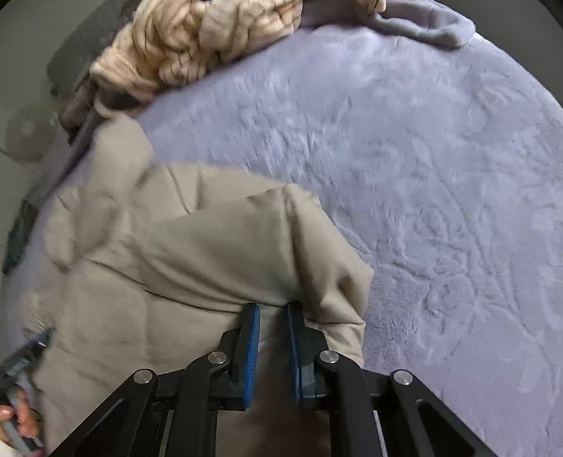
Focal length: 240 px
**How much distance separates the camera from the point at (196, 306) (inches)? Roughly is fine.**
4 in.

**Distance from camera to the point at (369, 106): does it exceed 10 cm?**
Yes.

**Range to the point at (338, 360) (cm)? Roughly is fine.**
7 cm.

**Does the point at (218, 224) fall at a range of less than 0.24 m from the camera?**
Yes.

